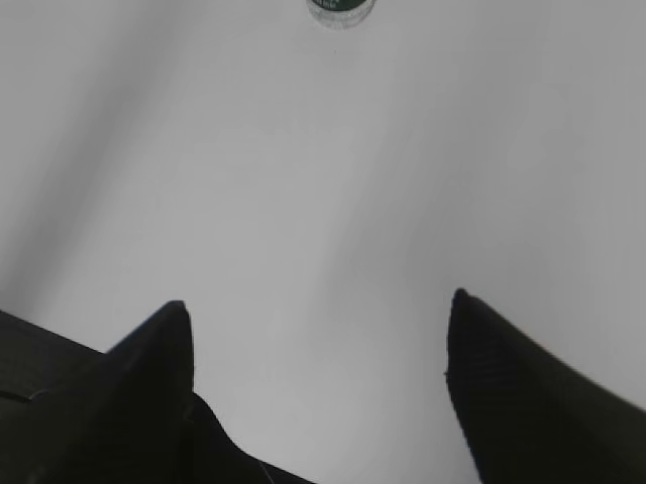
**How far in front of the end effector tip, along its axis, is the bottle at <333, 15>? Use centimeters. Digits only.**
38.2

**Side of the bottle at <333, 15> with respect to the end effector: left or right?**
right

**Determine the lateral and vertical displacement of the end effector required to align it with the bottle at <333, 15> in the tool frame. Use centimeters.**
right 1.9; up 5.9

